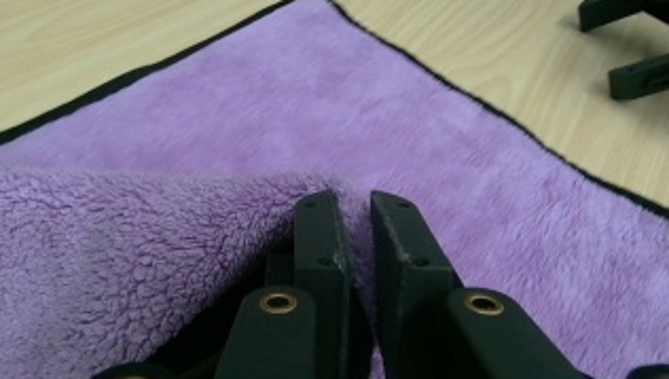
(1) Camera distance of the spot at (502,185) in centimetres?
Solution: 22.6 cm
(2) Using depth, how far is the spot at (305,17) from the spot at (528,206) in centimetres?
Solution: 16.0 cm
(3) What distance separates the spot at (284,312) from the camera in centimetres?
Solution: 6.8 cm
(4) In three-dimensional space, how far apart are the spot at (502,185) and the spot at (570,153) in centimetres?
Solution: 6.6 cm
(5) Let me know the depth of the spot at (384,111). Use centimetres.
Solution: 24.1 cm
